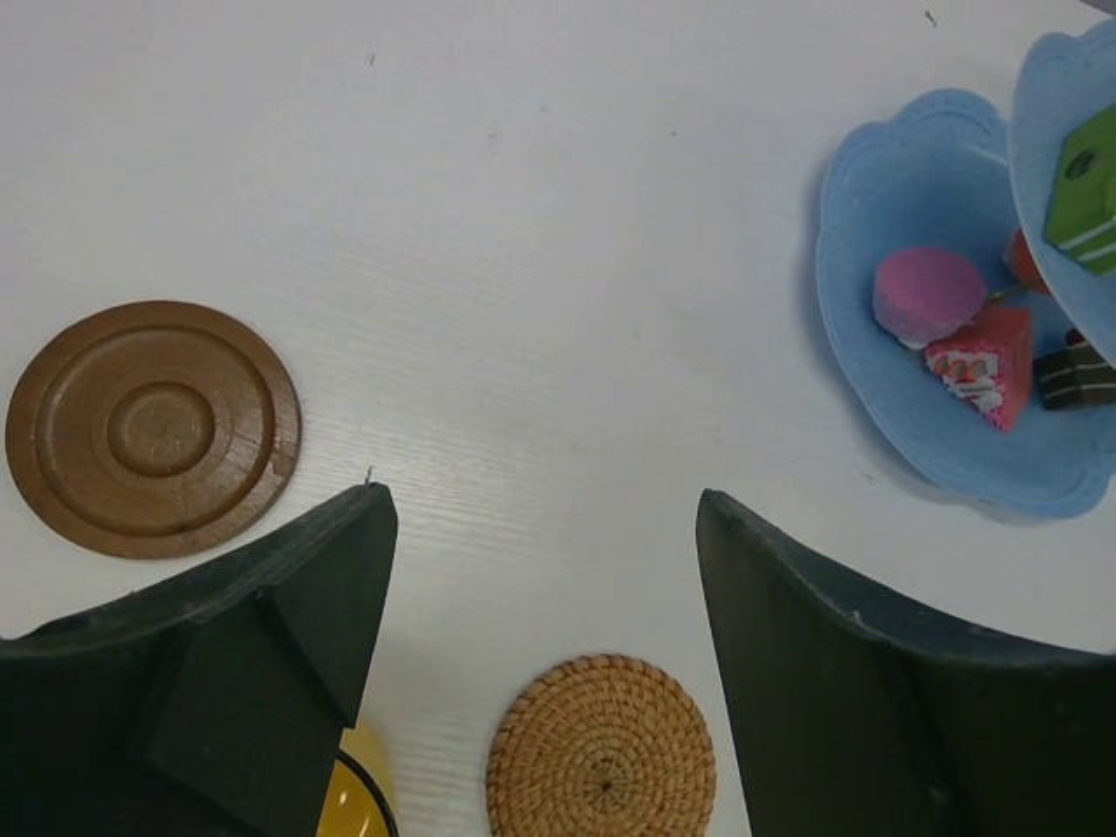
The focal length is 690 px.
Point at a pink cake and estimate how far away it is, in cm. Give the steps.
Location: (982, 361)
Opposite edges: (961, 397), (1028, 313)
Size in the image = √((1028 - 961)² + (397 - 313)²) = 107 px
Actual size ≈ 5.5 cm
Depth = focal length × actual size / size in the image = 690 × 5.5 / 107 = 35.5 cm
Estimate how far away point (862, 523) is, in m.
0.366
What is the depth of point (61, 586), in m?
0.269
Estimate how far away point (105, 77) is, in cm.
31.1
